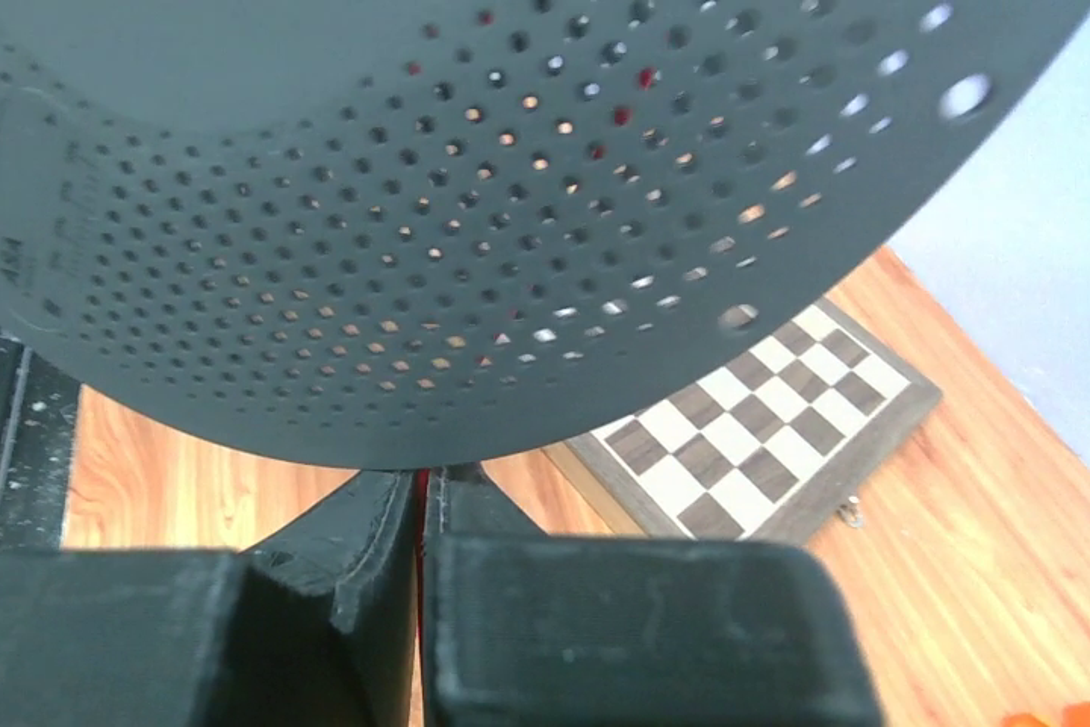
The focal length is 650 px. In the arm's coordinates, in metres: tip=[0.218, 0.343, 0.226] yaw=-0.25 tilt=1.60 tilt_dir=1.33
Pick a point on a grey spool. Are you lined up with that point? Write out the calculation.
Grey spool: at (383, 230)
Spot straight below the gripper: (352, 691)
Error right in the image ≈ -0.016 m (measured parallel to the ground, though from here the point appears right of the landing spot)
Error up in the image ≈ -0.018 m (measured parallel to the ground, though from here the point appears above the landing spot)
Image right, in the arm's axes = (cos(yaw), sin(yaw)) = (cos(-0.25), sin(-0.25)) = (0.969, -0.247)
Image up, in the arm's axes = (-sin(yaw), cos(yaw)) = (0.247, 0.969)
Move = error right × image right + error up × image up = -0.016 × (0.969, -0.247) + (-0.018) × (0.247, 0.969) = (-0.020, -0.013) m
New position = tip + move = (0.218, 0.343) + (-0.020, -0.013) = (0.198, 0.330) m
Distance to move = √((-0.020)² + (-0.013)²) = 0.024 m
Lined up (within 0.02 m)? 0.024 ≥ 0.02, so no
